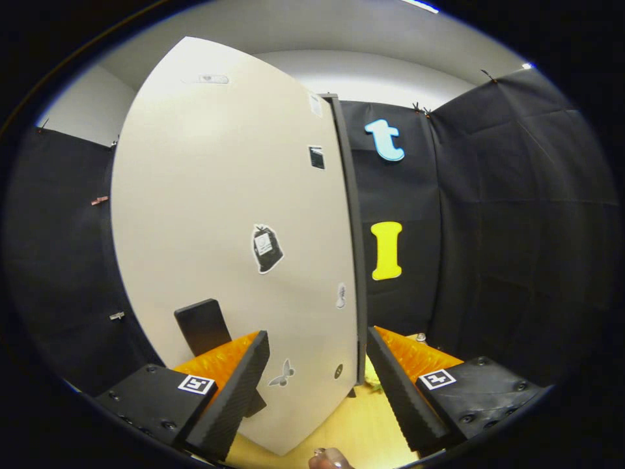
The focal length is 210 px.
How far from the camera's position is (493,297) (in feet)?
2.00

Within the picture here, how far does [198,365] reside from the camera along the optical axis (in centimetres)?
8.2

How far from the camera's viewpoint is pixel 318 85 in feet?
2.86

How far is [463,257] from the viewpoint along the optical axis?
783mm

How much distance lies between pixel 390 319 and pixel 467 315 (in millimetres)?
400

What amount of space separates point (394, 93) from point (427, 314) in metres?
1.41

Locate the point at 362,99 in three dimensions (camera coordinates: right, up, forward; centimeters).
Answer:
(25.7, 80.6, 87.7)

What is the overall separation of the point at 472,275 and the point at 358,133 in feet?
2.97

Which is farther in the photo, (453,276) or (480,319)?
(453,276)

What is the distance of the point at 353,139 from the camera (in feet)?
2.91

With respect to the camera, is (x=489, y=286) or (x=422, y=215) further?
(x=422, y=215)

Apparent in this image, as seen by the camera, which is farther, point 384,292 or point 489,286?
point 384,292

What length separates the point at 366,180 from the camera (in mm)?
900

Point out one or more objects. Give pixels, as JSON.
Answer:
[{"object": "small bird-shaped sticker", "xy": [285, 374]}, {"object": "black handle", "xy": [203, 325]}, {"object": "light wooden floor", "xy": [350, 424]}, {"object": "black bag-shaped sticker", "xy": [266, 249]}]

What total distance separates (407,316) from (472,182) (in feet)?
2.65

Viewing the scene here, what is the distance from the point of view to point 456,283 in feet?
2.67

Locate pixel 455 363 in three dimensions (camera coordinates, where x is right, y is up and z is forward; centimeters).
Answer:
(7.4, -7.5, 7.1)

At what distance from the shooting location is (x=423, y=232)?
2.972ft
